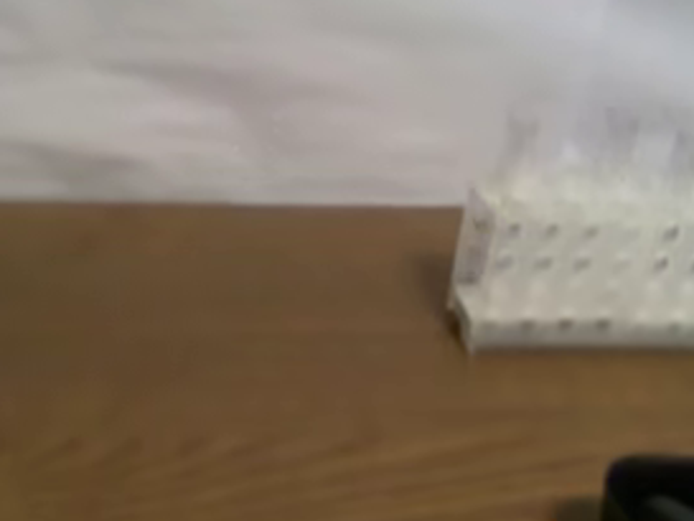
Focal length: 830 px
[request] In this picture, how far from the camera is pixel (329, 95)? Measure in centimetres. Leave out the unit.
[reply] 60.1
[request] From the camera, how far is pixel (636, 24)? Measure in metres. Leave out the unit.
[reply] 0.620
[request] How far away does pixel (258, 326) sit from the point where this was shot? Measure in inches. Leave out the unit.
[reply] 19.7
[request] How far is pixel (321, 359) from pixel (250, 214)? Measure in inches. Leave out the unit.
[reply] 7.3
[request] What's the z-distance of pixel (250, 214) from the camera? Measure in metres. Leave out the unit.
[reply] 0.628
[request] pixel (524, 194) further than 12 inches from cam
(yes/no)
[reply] yes
